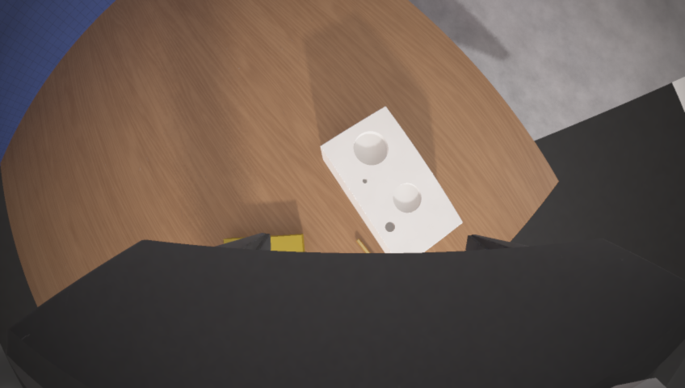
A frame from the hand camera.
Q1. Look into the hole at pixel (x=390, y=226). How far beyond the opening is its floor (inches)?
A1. 0.3 inches

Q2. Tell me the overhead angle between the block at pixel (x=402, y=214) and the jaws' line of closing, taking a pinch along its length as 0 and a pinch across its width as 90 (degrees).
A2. 55°

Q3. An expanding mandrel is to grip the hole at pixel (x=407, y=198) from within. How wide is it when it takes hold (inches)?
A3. 1.2 inches

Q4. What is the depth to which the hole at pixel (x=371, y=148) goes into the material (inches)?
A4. 0.3 inches

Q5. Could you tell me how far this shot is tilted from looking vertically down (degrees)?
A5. 5°

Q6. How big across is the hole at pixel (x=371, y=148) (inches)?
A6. 1.4 inches

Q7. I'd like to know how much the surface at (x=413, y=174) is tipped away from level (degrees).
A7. 0°

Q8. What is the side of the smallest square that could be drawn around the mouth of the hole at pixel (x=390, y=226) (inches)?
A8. 0.4 inches

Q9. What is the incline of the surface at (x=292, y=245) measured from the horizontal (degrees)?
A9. 0°

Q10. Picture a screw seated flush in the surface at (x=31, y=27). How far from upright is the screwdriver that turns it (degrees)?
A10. 90°

